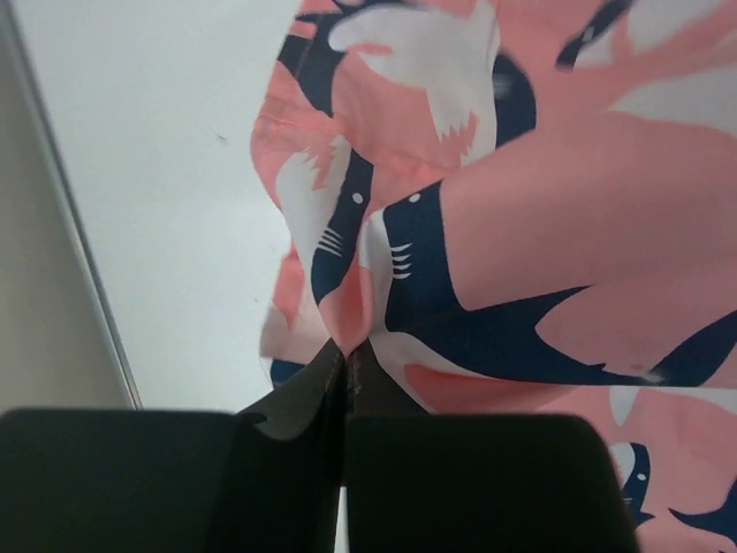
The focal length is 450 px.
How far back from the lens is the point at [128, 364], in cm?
41.1 cm

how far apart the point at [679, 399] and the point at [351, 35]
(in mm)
260 mm

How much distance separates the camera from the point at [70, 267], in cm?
40.3 cm

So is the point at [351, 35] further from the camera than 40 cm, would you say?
no

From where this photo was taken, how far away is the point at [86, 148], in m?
0.355 m

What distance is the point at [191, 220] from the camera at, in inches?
13.3 in

